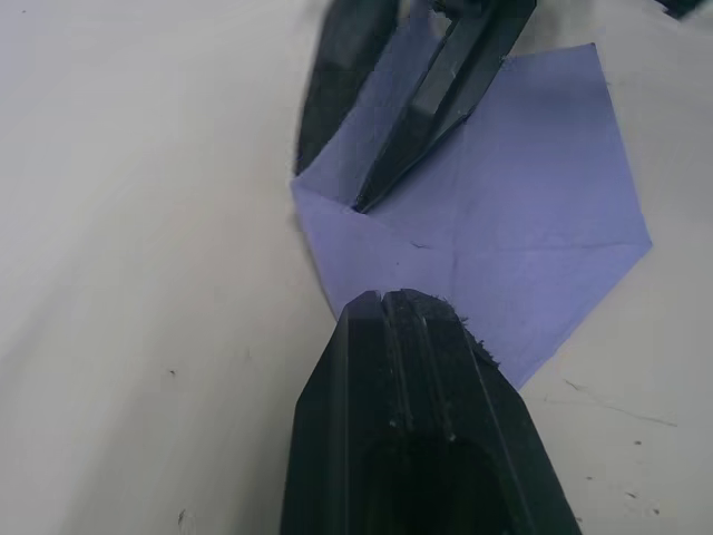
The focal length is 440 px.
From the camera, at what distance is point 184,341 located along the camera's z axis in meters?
0.101

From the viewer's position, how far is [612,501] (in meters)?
0.082

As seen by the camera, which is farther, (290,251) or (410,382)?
(290,251)

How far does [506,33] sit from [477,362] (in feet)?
0.275

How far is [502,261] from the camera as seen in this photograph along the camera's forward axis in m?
0.103

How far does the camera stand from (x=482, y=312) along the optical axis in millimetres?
98

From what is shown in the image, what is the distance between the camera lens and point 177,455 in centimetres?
8.9

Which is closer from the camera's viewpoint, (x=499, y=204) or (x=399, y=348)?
(x=399, y=348)

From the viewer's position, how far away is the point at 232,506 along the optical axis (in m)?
0.083

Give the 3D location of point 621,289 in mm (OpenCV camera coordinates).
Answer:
(62, 5, 101)

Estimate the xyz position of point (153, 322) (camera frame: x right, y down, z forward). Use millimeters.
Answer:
(-48, 13, 104)

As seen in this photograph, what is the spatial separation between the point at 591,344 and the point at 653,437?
21mm

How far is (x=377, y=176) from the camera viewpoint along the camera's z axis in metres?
0.110

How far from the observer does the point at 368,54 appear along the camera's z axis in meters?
0.102

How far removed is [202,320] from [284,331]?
2.0 centimetres

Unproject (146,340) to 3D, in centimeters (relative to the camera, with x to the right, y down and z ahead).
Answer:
(-4.9, 1.7, 10.1)

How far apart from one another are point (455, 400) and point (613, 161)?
0.093 metres

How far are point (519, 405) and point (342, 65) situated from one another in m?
0.084

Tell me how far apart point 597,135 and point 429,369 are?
95mm

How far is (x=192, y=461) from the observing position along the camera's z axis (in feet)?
0.288

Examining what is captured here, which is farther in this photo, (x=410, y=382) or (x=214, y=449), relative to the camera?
(x=214, y=449)
